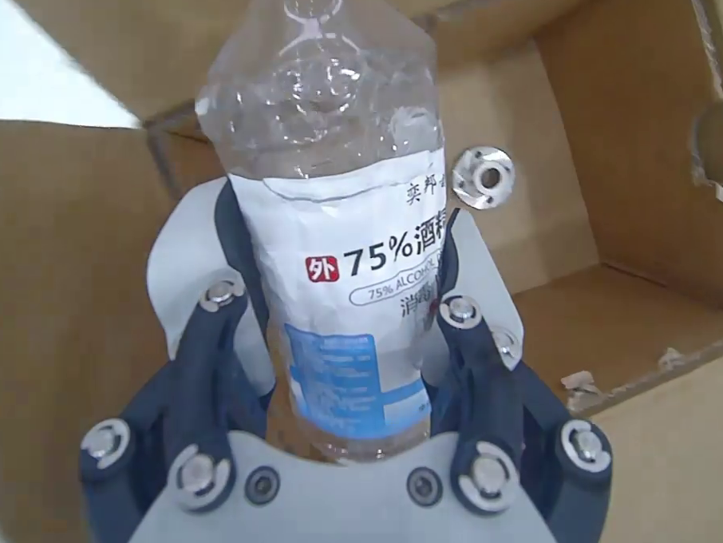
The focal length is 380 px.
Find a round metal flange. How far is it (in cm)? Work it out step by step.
Location: (483, 173)
Edges: (483, 146), (483, 208)
Apparent size = 208 - 146 = 62 px
True size: about 5.5 cm
Depth = focal length * true size / apparent size = 380 * 5.5 / 62 = 33.7 cm
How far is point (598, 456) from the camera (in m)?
0.07
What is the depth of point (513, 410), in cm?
7.1
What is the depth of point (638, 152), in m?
0.27
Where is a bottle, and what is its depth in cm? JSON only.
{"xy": [319, 100], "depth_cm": 8.2}
